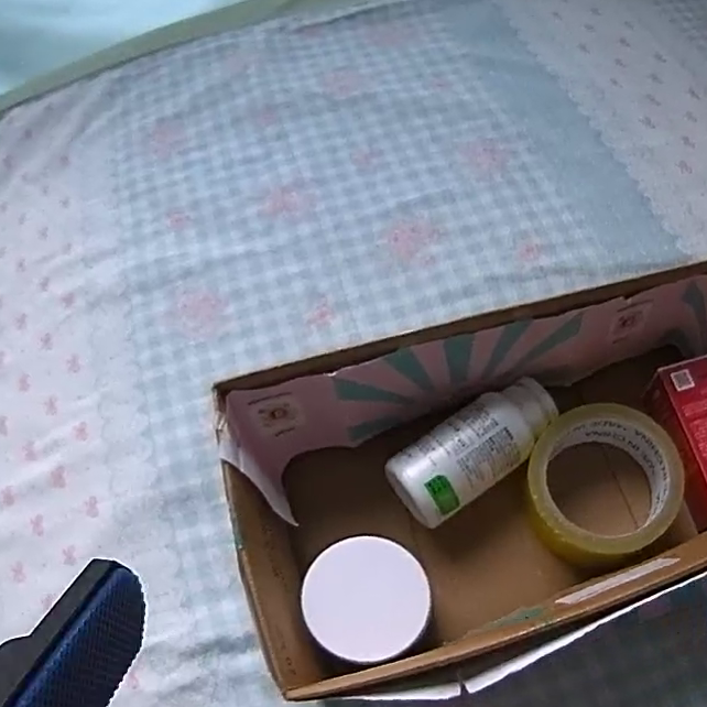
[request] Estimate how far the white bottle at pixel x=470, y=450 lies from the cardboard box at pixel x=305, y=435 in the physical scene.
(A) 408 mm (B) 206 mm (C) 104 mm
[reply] C
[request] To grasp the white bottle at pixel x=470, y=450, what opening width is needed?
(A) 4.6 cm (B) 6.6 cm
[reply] A
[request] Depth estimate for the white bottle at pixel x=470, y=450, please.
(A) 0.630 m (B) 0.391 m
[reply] B
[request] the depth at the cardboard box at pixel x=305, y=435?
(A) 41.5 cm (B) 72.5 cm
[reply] A
